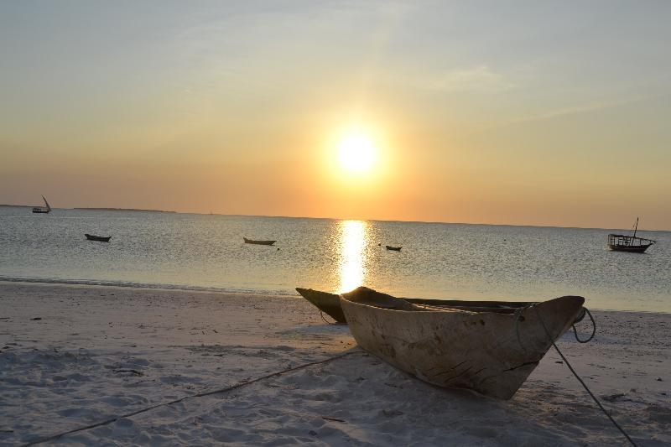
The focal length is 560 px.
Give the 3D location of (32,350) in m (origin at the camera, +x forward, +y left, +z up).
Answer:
(7.70, 4.17, -1.74)

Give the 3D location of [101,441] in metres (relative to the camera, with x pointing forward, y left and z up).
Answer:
(4.95, 2.06, -1.93)

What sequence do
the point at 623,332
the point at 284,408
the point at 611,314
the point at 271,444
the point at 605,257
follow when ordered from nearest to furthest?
1. the point at 271,444
2. the point at 284,408
3. the point at 623,332
4. the point at 611,314
5. the point at 605,257

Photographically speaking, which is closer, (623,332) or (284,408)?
(284,408)

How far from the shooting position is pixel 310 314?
585 inches

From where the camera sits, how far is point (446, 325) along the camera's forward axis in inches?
244

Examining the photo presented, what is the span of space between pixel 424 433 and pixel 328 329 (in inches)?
264

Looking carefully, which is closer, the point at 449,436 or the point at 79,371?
the point at 449,436

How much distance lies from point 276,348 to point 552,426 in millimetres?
4673

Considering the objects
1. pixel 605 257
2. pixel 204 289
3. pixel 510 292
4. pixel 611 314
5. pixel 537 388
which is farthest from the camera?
pixel 605 257

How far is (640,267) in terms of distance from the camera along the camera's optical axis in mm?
49375

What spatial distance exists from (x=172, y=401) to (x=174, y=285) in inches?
681

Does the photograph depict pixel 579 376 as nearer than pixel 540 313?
No

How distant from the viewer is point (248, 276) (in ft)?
95.8

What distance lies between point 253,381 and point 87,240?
5588 centimetres

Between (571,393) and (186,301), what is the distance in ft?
39.1

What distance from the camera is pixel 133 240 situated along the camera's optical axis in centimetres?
6228

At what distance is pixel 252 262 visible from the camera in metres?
39.4

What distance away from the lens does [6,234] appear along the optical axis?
61.2 m

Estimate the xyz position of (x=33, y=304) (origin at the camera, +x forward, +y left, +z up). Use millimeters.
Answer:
(13781, 7419, -2002)

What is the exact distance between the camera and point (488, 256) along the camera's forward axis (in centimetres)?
5897

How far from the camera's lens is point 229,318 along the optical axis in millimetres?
13336

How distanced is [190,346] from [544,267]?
40.9m
